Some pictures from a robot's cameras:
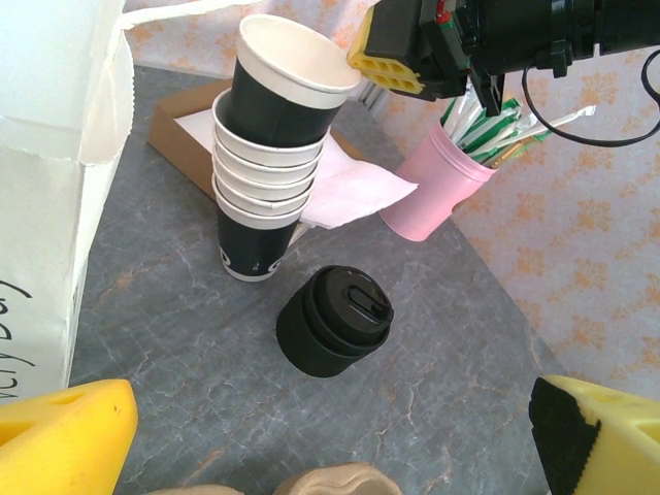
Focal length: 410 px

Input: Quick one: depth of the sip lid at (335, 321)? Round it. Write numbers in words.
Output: Thirty-four centimetres.
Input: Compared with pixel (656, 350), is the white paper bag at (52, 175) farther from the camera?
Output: Nope.
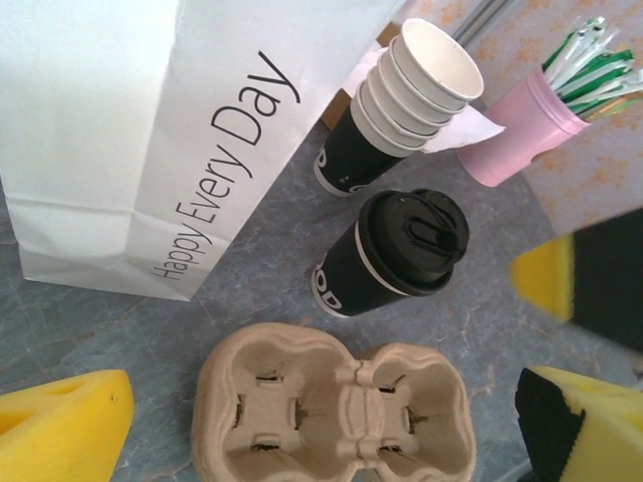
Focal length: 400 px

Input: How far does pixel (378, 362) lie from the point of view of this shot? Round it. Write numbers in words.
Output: Twenty-nine centimetres.
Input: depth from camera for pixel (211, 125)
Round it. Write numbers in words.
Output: Sixteen centimetres.
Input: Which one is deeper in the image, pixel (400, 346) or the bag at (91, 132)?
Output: Pixel (400, 346).
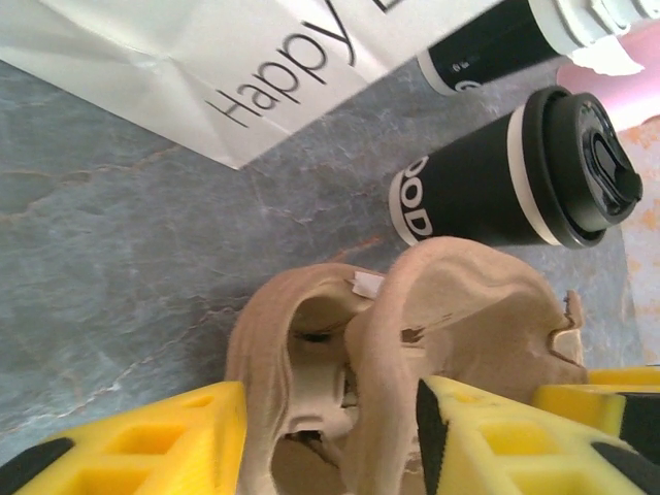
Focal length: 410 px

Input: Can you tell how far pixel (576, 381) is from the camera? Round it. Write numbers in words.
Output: Sixteen centimetres.
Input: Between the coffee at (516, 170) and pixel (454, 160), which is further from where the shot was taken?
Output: Pixel (454, 160).
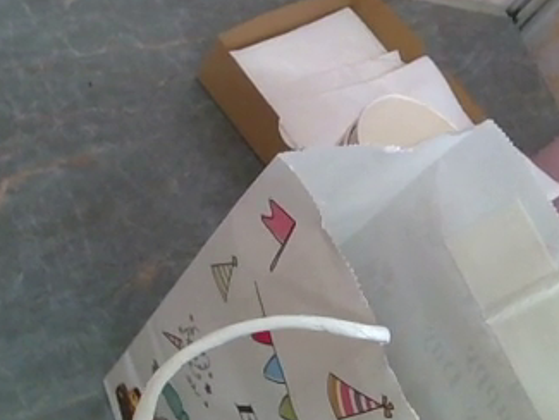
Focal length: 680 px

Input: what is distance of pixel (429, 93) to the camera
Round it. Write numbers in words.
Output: Sixty-six centimetres.
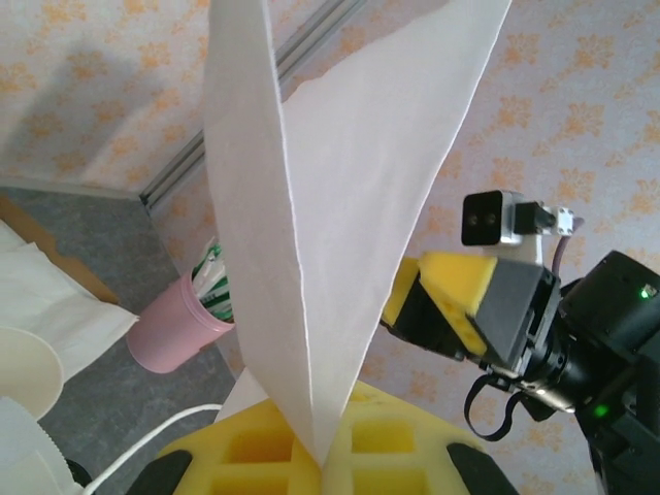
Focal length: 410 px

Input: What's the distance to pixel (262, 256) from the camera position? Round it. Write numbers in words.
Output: Seven centimetres.
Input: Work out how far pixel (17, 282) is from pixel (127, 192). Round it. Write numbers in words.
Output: Thirty-eight centimetres.
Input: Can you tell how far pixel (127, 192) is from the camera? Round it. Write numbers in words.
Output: Eighty-five centimetres.
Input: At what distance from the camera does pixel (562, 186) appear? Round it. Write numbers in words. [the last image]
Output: Sixty centimetres.
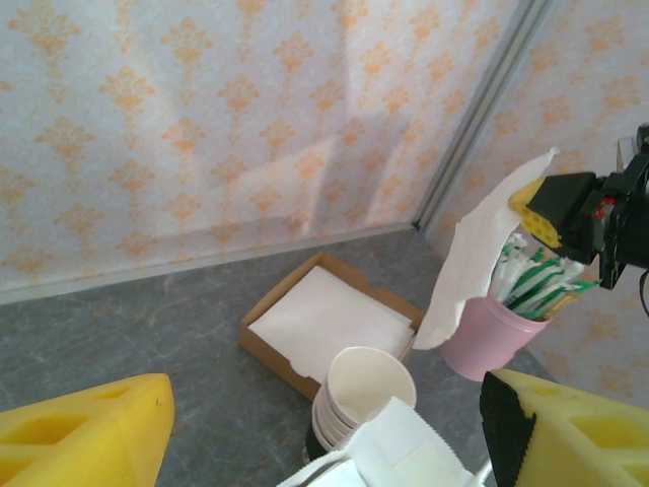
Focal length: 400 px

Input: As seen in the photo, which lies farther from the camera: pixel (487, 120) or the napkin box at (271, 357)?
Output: Pixel (487, 120).
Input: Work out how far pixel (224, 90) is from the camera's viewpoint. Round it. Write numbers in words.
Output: Fifty-four centimetres.
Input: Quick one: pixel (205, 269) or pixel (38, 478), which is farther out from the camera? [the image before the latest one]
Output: Pixel (205, 269).
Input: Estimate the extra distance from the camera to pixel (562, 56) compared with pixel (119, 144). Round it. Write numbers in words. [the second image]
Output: Thirty-three centimetres.
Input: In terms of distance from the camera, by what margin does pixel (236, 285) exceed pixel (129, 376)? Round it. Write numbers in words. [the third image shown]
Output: Four centimetres.
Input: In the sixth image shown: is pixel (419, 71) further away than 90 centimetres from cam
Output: Nope.
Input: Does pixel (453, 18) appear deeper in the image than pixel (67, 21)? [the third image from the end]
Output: Yep.
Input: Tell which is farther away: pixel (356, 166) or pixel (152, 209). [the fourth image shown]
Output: Pixel (152, 209).
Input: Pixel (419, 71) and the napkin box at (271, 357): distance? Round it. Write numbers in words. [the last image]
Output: Fifty-two centimetres.
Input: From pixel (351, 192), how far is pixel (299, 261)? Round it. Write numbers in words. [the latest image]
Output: Eighteen centimetres.
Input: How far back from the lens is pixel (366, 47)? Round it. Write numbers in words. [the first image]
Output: Twenty-six centimetres.
